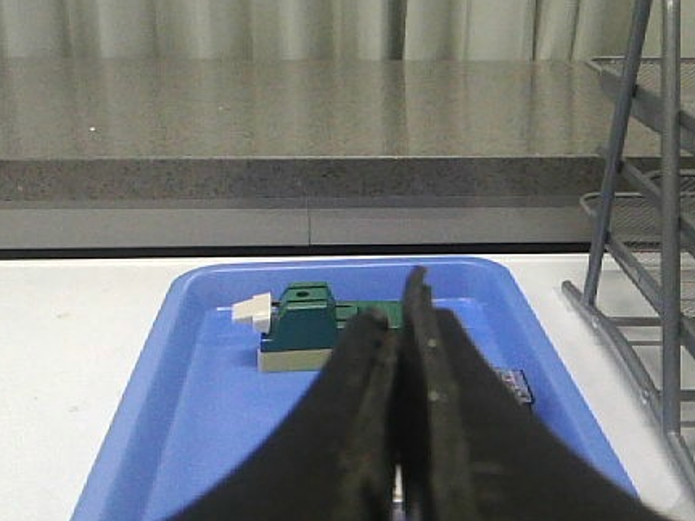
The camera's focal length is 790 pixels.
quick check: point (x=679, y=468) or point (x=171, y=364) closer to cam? Point (x=679, y=468).
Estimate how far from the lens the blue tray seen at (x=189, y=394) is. 52.7 cm.
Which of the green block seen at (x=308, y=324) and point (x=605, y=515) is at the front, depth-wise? Point (x=605, y=515).
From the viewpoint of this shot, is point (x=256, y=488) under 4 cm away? No.
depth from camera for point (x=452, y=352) 10.2 cm.
